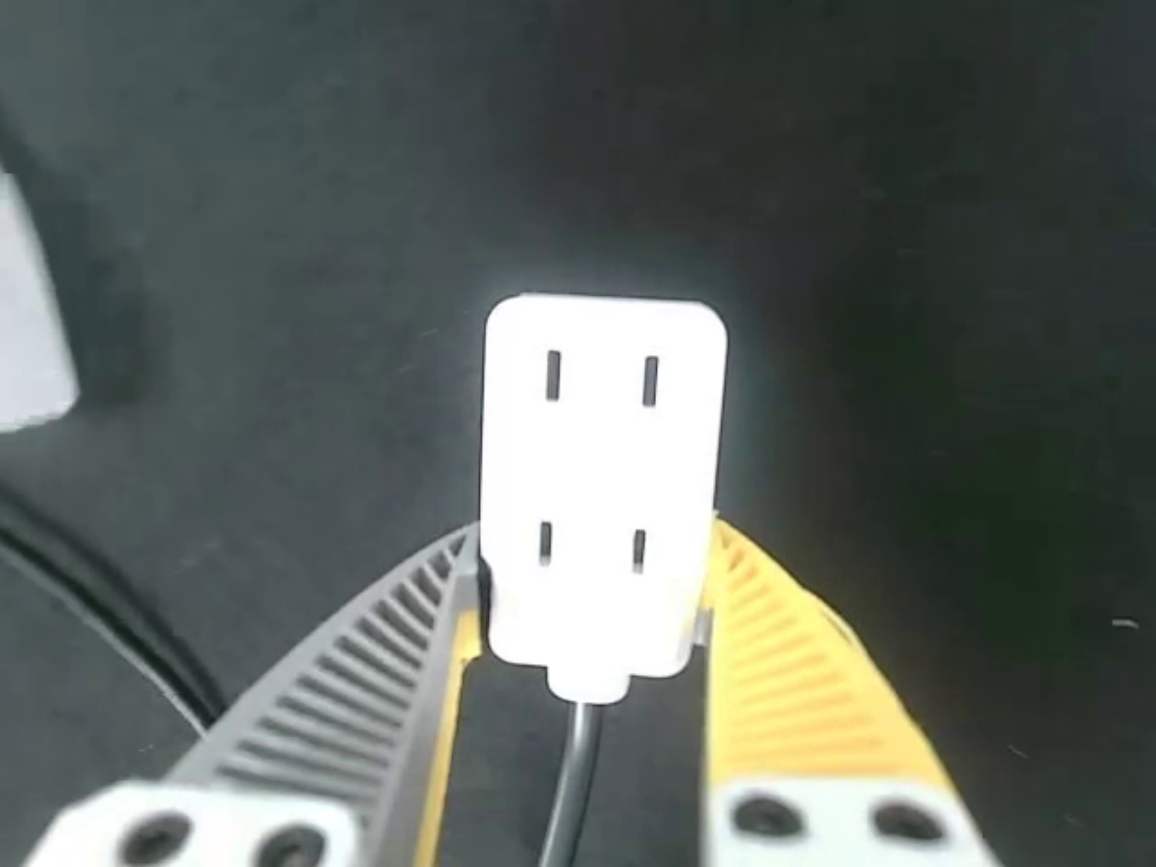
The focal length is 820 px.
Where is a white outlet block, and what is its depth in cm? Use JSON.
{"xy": [604, 488], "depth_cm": 11.9}
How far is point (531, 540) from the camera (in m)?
0.121
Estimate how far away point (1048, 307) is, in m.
0.164
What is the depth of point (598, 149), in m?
0.159
